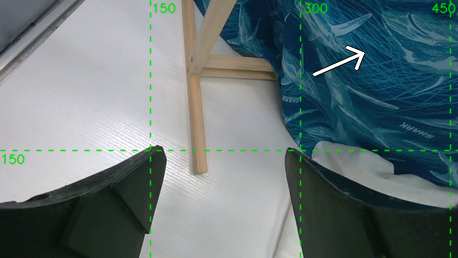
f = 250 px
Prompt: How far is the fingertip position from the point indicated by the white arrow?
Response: approx. 15.1 centimeters

